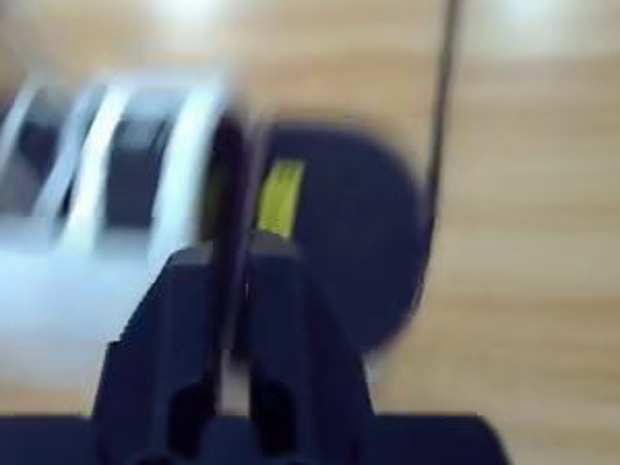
Question: How far is the point at (187, 11) located from the coffee machine at (7, 222) in centimetres? Just the number.
Answer: 35.4

Question: the depth at the point at (265, 89) in centimetres? Just the number.
Answer: 46.3

Question: what's the gap in depth from the coffee machine at (7, 222) to the point at (120, 52)
Measure in centimetres. Just the number.
Answer: 30.0

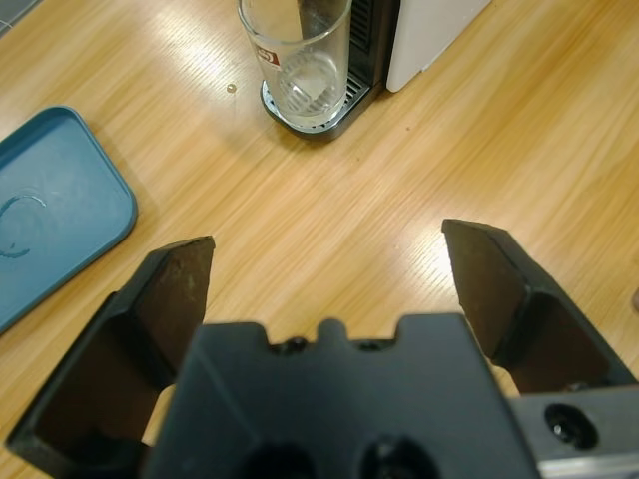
Question: How far is the tabletop at (200, 60) located from the point at (107, 100) in centimetres? Just the number.
Answer: 10.4

Question: the depth at the tabletop at (200, 60) in centimetres? Just the number.
Answer: 30.5

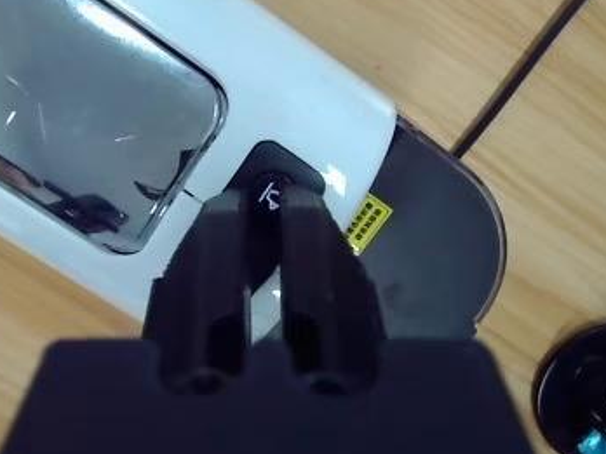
Question: How far is the point at (363, 164) located from the black button at (272, 180) in centimetres? Just the number.
Answer: 2.4

Question: the depth at the black button at (272, 180) in centimetres? Just the number.
Answer: 12.2

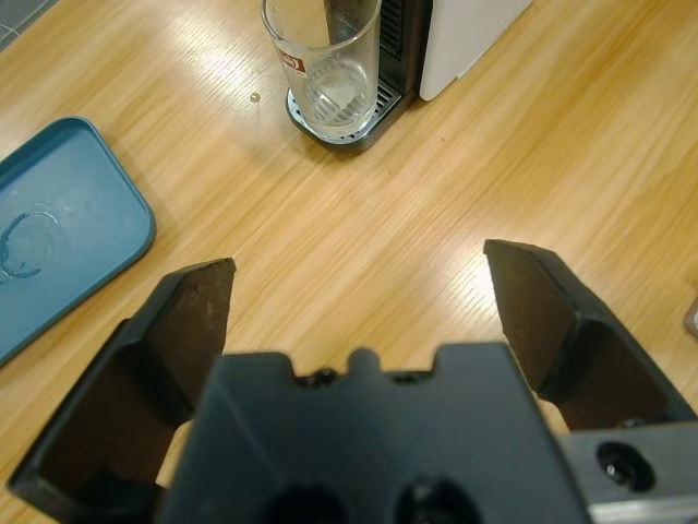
Question: How far is the table at (360, 250) located from the point at (554, 217) in centimetres? Just the number.
Answer: 16.3

Question: the depth at the point at (554, 217) in centimetres? Just the number.
Answer: 26.8

